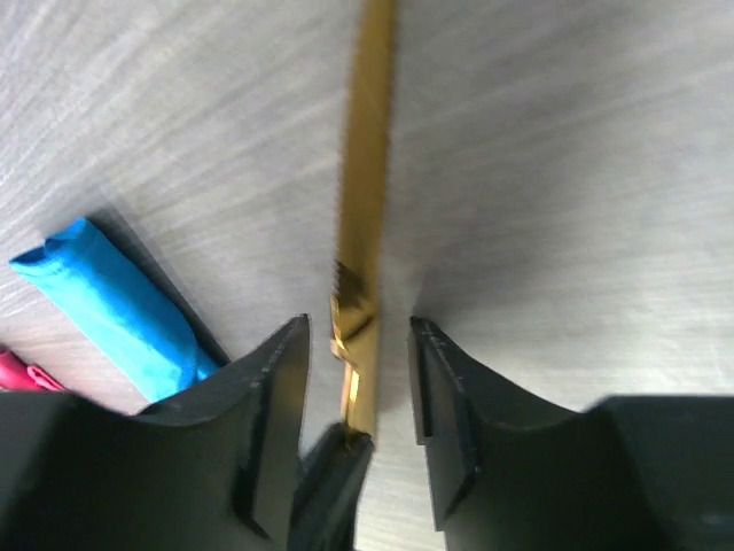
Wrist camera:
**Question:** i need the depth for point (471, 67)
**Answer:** 9.4 centimetres

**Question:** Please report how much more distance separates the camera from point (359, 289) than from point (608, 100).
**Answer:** 5.2 centimetres

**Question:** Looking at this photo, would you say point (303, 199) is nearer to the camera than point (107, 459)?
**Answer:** no

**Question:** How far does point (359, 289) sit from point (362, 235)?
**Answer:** 1.9 centimetres

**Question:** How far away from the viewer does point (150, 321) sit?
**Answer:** 20.0 centimetres

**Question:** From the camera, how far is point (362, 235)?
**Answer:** 12.8 centimetres

